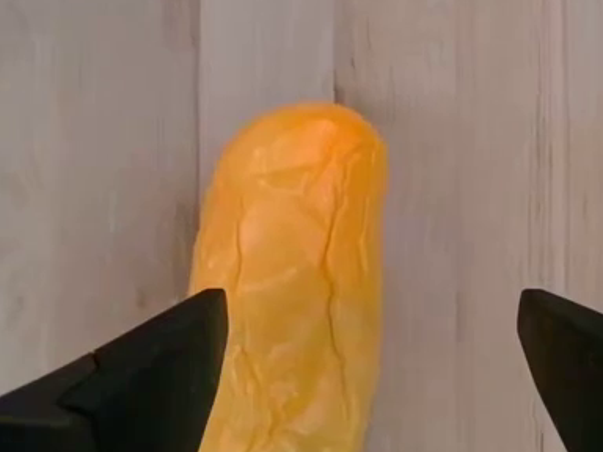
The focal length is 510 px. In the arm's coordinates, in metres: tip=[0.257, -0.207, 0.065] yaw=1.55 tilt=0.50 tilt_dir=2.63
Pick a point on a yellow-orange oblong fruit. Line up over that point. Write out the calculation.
Yellow-orange oblong fruit: at (286, 248)
Spot straight below the gripper: (350, 309)
Error right in the image ~ -0.016 m
Error up in the image ~ 0.016 m
Image right, in the arm's axes = (cos(yaw), sin(yaw)) = (cos(1.55), sin(1.55)) = (0.021, 1.000)
Image up, in the arm's axes = (-sin(yaw), cos(yaw)) = (-1.000, 0.021)
Move = error right * image right + error up * image up = -0.016 * (0.021, 1.000) + 0.016 * (-1.000, 0.021) = (-0.016, -0.016) m
Target = tip + move = (0.257, -0.207) + (-0.016, -0.016) = (0.241, -0.223) m
Distance to move = sqrt((-0.016)**2 + (-0.016)**2) = 0.023 m
Lined up before the move (within 0.02 m)? 0.023 >= 0.02, so no
